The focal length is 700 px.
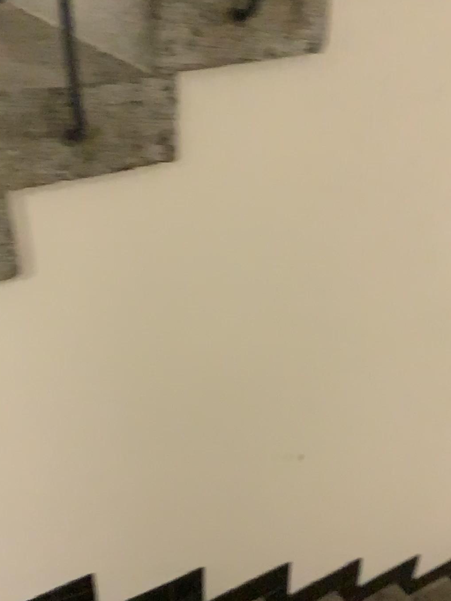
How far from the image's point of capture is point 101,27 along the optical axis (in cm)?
121

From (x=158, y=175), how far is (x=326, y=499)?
1.19m

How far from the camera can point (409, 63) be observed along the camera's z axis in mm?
1439

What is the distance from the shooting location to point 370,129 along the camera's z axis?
1.47 m

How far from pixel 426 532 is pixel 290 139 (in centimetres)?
173

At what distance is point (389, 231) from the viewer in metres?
1.65

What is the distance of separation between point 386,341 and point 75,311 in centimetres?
88

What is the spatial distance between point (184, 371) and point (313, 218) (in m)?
0.43

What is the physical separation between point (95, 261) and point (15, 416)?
352mm

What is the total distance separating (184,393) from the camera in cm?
157

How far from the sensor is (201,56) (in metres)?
1.17

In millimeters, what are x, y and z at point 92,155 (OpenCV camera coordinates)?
(-216, -233, 1147)

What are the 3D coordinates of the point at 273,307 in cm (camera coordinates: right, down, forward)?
(11, 2, 157)

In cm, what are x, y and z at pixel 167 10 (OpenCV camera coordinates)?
(-9, -47, 116)

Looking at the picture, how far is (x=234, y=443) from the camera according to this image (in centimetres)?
173

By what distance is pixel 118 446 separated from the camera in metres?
1.54

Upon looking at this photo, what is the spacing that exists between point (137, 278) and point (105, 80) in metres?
0.37

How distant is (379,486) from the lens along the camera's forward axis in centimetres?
216
